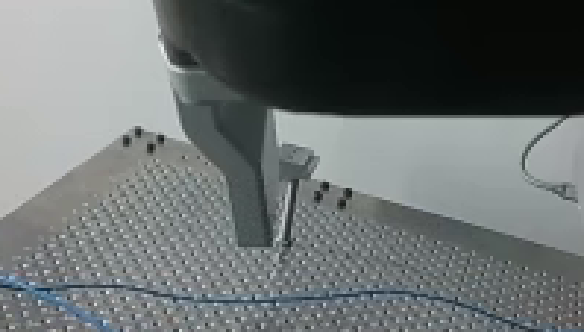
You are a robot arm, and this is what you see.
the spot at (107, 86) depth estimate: 5.4 ft
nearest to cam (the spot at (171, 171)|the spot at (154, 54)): The spot at (171, 171)
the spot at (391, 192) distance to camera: 5.1 ft
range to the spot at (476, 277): 3.0 ft
